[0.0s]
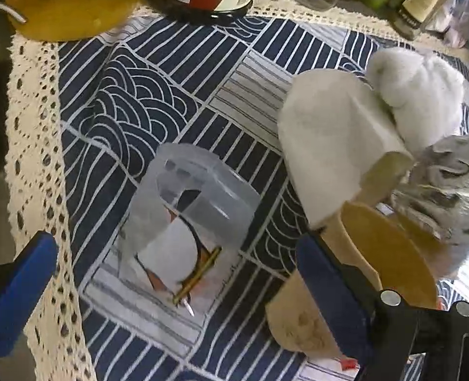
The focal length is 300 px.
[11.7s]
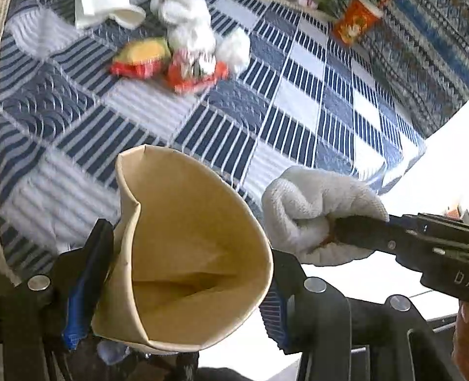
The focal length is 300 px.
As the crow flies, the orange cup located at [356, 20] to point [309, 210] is 0.665 m.
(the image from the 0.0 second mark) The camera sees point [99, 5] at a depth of 0.169 m.
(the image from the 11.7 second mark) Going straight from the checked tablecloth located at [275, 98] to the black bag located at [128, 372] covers 0.565 m.
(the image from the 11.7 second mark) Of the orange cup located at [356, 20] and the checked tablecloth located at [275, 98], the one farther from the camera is the orange cup.
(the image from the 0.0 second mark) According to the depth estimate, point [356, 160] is 0.153 m from the camera.
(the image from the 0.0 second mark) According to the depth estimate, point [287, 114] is 0.183 m from the camera.
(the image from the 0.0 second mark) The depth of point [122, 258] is 0.151 m.
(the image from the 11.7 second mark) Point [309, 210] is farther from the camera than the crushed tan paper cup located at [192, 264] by 0.030 m.
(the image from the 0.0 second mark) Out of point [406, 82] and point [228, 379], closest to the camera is point [406, 82].
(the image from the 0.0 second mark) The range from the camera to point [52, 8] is 0.148 m.
